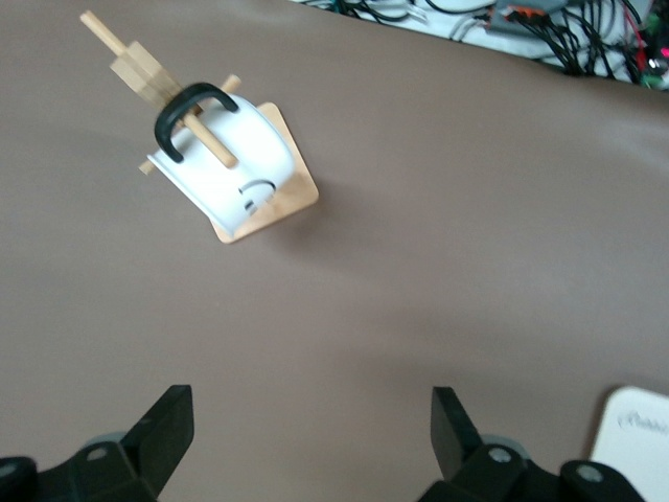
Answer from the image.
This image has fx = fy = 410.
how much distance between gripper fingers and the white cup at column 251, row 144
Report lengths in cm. 21.9 cm.
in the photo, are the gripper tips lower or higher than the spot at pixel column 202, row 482 Higher.
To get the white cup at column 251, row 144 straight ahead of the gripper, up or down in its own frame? Up.
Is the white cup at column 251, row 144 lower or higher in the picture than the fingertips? Higher.
